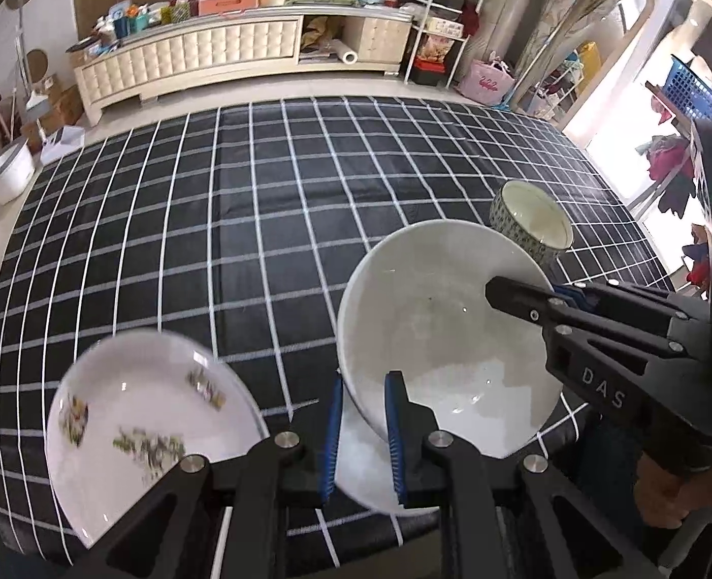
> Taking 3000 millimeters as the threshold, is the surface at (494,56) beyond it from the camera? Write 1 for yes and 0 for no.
0
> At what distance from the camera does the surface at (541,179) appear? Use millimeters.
Approx. 445 millimeters.
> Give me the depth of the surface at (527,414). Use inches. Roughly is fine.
Approx. 5 inches.
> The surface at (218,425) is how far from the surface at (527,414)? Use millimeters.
Approx. 188 millimeters.
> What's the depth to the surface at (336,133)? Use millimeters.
Approx. 396 millimeters.
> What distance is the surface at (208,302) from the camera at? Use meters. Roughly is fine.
Approx. 0.25 meters.
